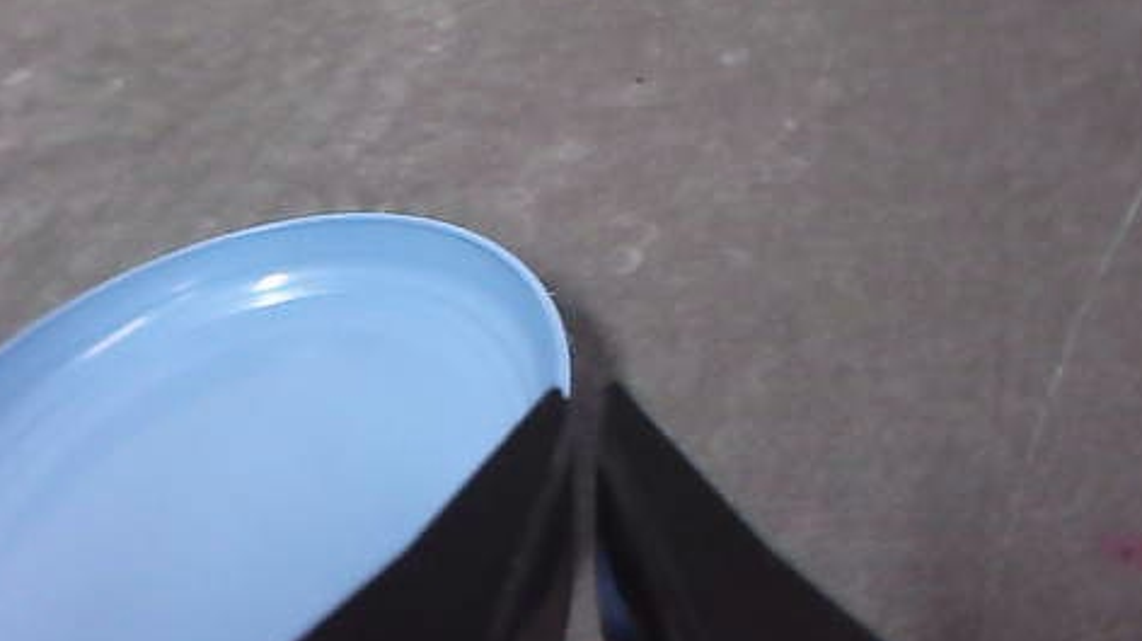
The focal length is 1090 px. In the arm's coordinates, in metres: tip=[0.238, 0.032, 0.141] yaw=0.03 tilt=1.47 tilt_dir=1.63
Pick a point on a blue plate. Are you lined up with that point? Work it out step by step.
Blue plate: pixel (197, 492)
Where the gripper would land if lowered straight down: below the image
Error right in the image ≈ -0.138 m
Error up in the image ≈ 0.133 m
Image right, in the arm's axes = (cos(yaw), sin(yaw)) = (cos(0.03), sin(0.03)) = (1.000, 0.030)
Image up, in the arm's axes = (-sin(yaw), cos(yaw)) = (-0.030, 1.000)
Move = error right × image right + error up × image up = -0.138 × (1.000, 0.030) + 0.133 × (-0.030, 1.000) = (-0.142, 0.129) m
Goal = tip + move = (0.238, 0.032) + (-0.142, 0.129) = (0.096, 0.161) m
Distance to move = √((-0.142)² + 0.129²) = 0.192 m
Lined up (within 0.02 m)? 0.192 ≥ 0.02, so no
